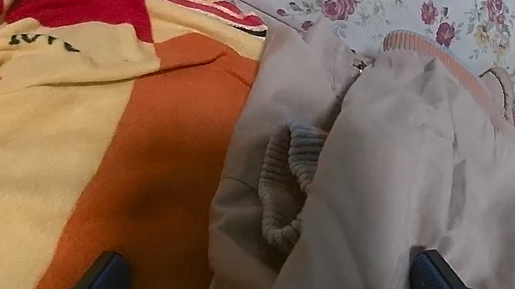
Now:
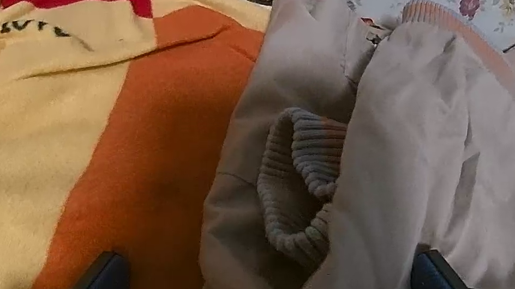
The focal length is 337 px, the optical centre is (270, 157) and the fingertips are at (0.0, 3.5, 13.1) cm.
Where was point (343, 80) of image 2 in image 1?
[333, 98]
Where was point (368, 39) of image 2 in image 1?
[354, 65]
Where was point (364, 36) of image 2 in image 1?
[350, 62]
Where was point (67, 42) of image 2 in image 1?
[76, 57]
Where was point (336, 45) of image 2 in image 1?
[326, 67]
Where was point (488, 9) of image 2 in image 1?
[463, 38]
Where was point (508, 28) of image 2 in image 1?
[482, 54]
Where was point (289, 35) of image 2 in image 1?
[284, 57]
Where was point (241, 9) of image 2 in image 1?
[236, 37]
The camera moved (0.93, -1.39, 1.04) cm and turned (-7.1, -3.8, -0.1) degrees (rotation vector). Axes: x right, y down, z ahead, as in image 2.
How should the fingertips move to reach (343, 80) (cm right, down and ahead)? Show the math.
Same point in image 1: (333, 98)
Lens distortion: small
Corrected for the turn = (333, 98) rotated by (7.1, 3.8, 0.1) degrees = (359, 53)
Shift in y = 53 − 80 = -27 px
Pixels from centre = 53 − 157 = -104 px
Depth = (focal length × move down − pixels from centre × move ahead) / shift = (337 × (-1.39) − (-104) × 1.04) / (-27) = (-468.43 − (-108.16)) / (-27) = -360.27 / (-27) = 13.3 cm
Right of the camera = (x − centre x) × depth / focal length = (343 − 270) × 13.3 / 337 = 2.9 cm
Down from the camera = (y − centre y) × depth / focal length = (80 − 157) × 13.3 / 337 = -3.0 cm
Offset = (right, down, depth) − fingertips = (2.9, -3.0, 13.3) − (0.0, 3.5, 13.1) = (2.9, -6.5, 0.2) cm
Between the fingers? no
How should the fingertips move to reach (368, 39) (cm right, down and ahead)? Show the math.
Same point in image 1: (354, 65)
Lens distortion: too large to triangulate
Depth ≈ 16.6 cm
Right of the camera ≈ 5.2 cm
Down from the camera ≈ -6.3 cm
Offset = (right, down, depth) − fingertips = (5.2, -6.3, 16.6) − (0.0, 3.5, 13.1) = (5.2, -9.8, 3.5) cm
Between the fingers? no
